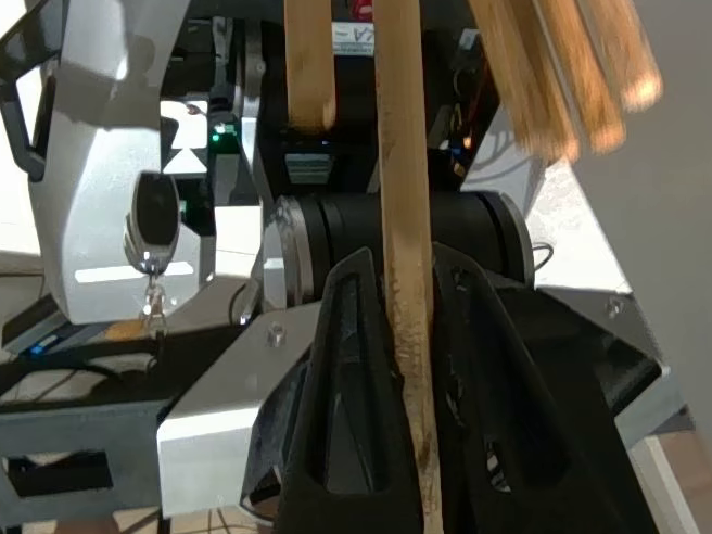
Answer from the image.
How far does point (535, 51) sit from point (240, 74)? Measure in m. Just the number.
0.553

Estimate depth: point (17, 379). Measure in m. Just the number.
0.349

Answer this for the image: point (535, 51) closer to the camera than point (240, 74)? (yes/no)
yes

Looking at this photo, what's the depth of point (266, 156)? Measure in m. Just the number.
0.714

Looking at this photo, what's the depth of point (60, 257)? Measure in m. Just the number.
0.727

Check: point (38, 140) nearer than 1.5 metres to camera? (yes/no)
yes

